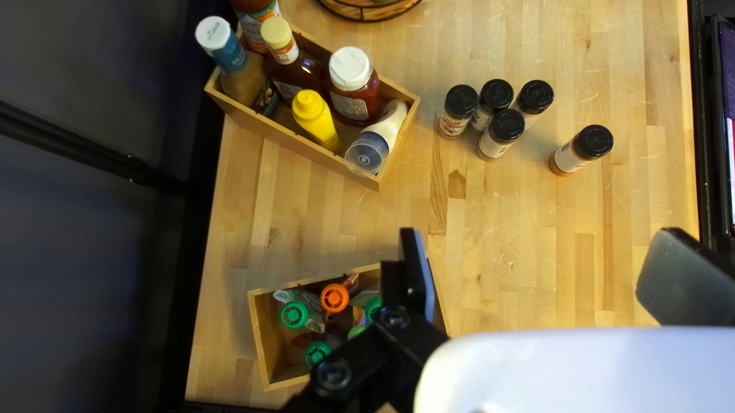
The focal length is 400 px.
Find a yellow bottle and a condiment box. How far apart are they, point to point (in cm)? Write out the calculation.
Yellow bottle: pixel (312, 115), depth: about 52.3 cm
Condiment box: pixel (279, 129), depth: about 57.2 cm
Difference in the image plane: about 5.4 cm
Depth difference = 57.2 - 52.3 = 4.9 cm
Total distance = sqrt(difference in the image plane^2 + depth difference^2) = sqrt(5.4^2 + 4.9^2) = 7.3 cm
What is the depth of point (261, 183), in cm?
66.2
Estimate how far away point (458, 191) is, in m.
0.642
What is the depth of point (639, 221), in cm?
62.0
